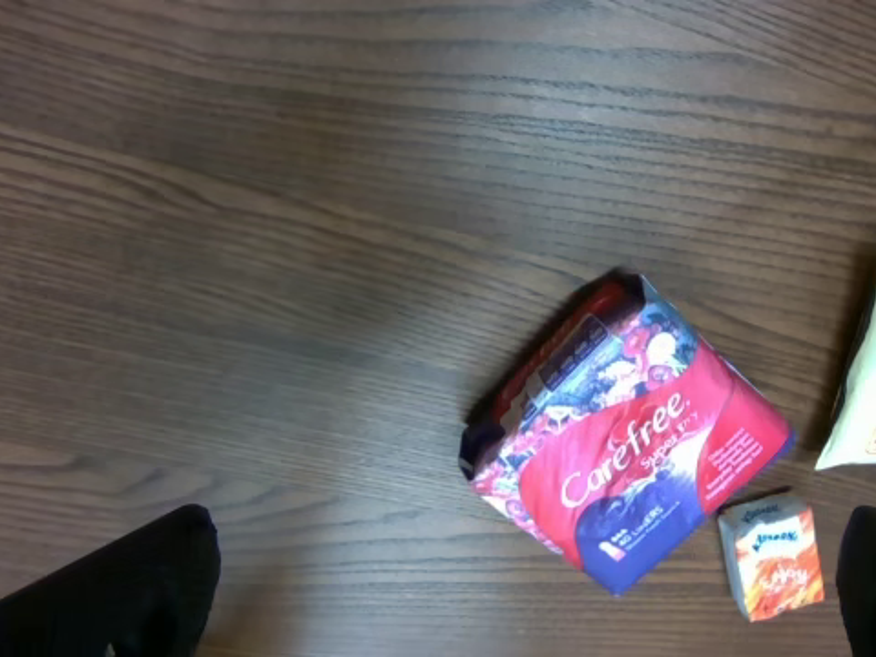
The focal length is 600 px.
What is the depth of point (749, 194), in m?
0.308
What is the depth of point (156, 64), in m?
0.256
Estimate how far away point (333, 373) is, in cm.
31.4
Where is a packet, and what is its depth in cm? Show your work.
Pixel: (617, 437)
Opposite edges: (525, 530), (708, 346)
Size in pixels = sqrt((708 - 525)^2 + (530 - 346)^2) = 260 px
Actual size ≈ 12.6 cm
Depth = focal length * actual size / size in pixels = 600 * 12.6 / 260 = 29.1 cm
